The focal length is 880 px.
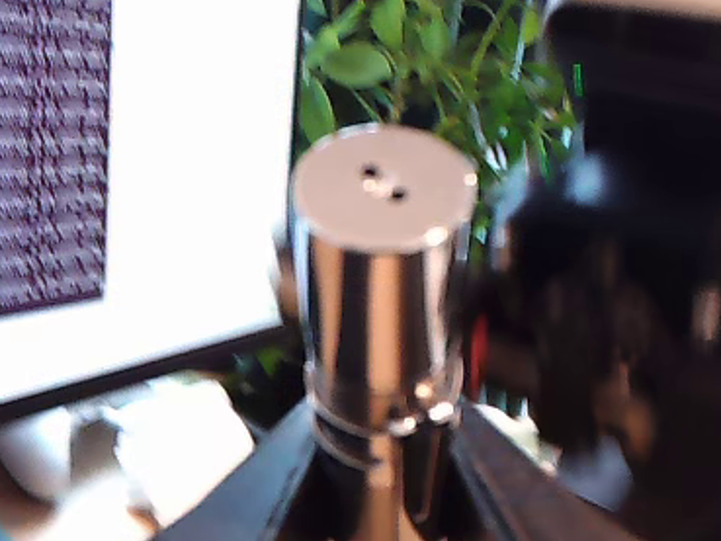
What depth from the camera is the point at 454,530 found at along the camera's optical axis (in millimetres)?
115

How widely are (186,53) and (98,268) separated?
0.136 metres

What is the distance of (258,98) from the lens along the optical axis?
571 mm

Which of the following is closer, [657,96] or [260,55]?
[657,96]

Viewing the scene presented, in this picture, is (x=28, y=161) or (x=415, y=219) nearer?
(x=415, y=219)

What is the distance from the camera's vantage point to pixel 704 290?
0.196 m

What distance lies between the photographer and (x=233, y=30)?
540 millimetres

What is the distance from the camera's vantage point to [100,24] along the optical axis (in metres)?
0.467

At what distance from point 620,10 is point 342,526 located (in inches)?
4.77

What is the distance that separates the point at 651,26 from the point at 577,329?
0.226ft

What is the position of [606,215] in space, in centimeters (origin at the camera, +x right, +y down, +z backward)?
(5.9, -1.3, -21.2)

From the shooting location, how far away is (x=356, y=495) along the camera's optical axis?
11.0 cm

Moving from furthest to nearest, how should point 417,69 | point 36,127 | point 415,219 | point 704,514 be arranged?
point 417,69 → point 36,127 → point 704,514 → point 415,219

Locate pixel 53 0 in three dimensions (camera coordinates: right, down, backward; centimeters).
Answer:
(-15.5, -13.7, -44.3)

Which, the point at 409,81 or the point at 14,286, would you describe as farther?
the point at 409,81

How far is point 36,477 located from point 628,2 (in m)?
0.538

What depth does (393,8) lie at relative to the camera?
0.789 m

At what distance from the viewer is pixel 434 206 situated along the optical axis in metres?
0.085

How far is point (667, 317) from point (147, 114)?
1.229 feet

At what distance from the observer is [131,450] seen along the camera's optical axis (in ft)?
1.961

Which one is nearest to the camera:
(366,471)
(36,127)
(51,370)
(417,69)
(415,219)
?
(415,219)

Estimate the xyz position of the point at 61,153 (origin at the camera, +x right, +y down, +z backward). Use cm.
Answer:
(-15.8, -6.2, -46.7)

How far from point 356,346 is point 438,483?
0.029 m
